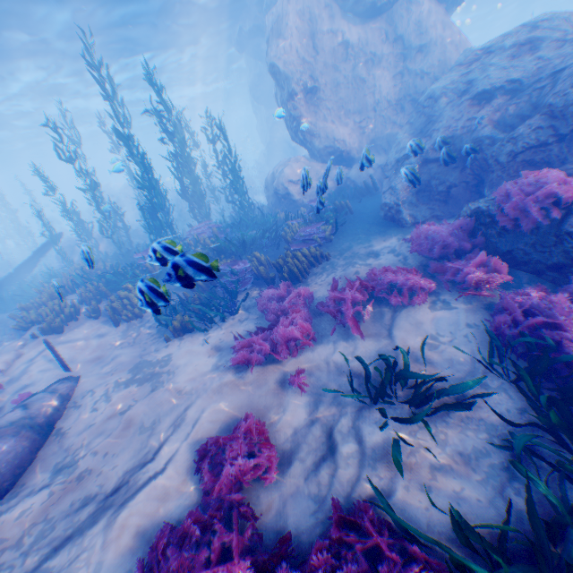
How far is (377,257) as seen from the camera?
24.9 feet

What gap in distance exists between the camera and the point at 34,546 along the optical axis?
3.61 m

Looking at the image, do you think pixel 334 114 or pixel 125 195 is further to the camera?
pixel 125 195

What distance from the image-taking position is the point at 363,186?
12.0 meters

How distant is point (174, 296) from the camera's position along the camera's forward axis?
997 centimetres

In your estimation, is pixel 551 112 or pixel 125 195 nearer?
pixel 551 112

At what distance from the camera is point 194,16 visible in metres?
18.4

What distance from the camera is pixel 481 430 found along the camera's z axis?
3.67 m

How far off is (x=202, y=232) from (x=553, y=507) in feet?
39.3

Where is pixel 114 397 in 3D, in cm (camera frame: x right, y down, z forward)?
(-367, 235, 610)

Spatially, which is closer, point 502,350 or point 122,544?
point 122,544

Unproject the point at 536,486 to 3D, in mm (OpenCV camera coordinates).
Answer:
(2393, 1914, 2740)

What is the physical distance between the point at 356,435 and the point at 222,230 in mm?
10353

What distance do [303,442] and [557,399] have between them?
3158 millimetres

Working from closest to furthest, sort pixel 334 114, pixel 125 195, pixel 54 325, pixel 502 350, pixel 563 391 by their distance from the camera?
pixel 563 391 < pixel 502 350 < pixel 54 325 < pixel 334 114 < pixel 125 195

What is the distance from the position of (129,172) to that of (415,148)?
50.9 feet

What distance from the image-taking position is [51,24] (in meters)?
15.5

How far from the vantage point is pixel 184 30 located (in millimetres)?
19812

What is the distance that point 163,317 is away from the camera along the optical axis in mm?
8281

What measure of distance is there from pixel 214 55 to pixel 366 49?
18711 millimetres

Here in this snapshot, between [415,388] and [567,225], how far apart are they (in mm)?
3888

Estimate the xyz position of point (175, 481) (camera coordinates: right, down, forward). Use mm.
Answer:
(-1580, 2782, 4094)

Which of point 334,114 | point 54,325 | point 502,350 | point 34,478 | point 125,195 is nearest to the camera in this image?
point 502,350
